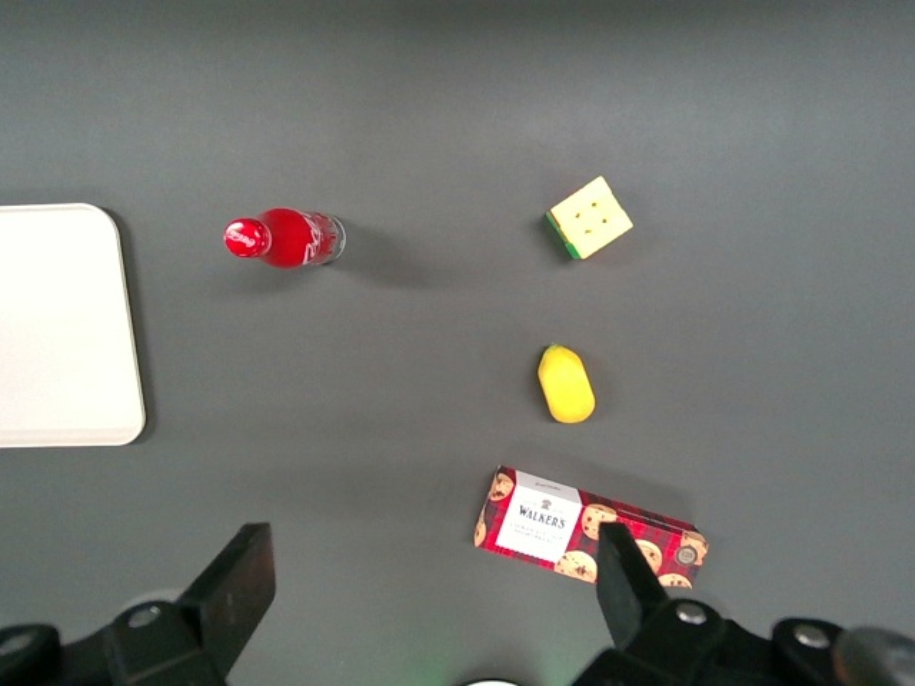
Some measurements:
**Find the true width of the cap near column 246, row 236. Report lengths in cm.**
Around 3.1cm

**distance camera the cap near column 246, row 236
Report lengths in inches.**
Around 15.0in

